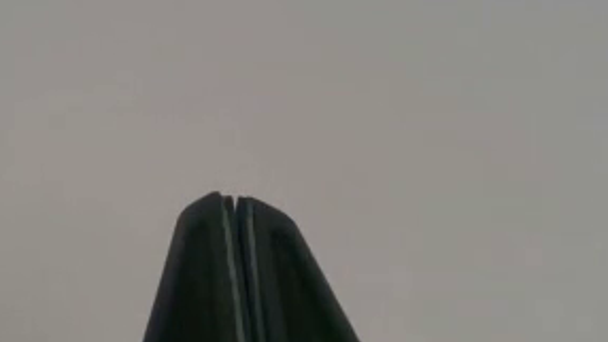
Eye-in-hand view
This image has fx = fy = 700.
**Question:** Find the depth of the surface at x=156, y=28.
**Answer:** Around 53.4 cm.

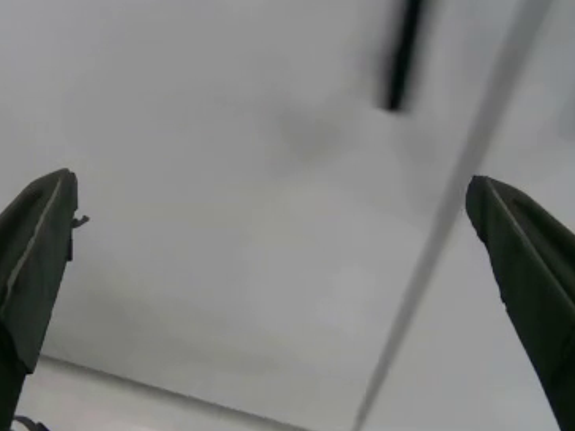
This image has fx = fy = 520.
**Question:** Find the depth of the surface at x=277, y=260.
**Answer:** Around 36.9 cm.

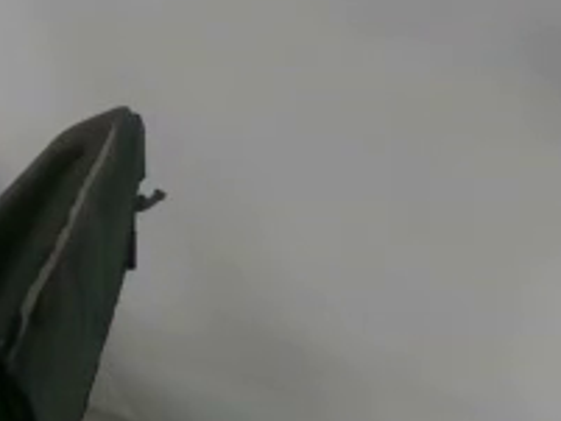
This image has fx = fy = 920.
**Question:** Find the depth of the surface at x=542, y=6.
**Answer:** Around 21.3 cm.

